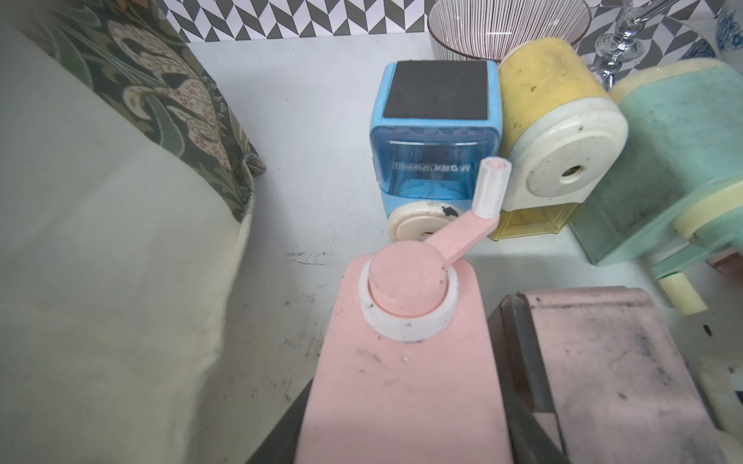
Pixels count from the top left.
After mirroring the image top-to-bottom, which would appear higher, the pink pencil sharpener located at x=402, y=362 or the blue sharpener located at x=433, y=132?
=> the pink pencil sharpener
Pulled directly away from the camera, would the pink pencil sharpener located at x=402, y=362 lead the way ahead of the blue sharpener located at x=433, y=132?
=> no
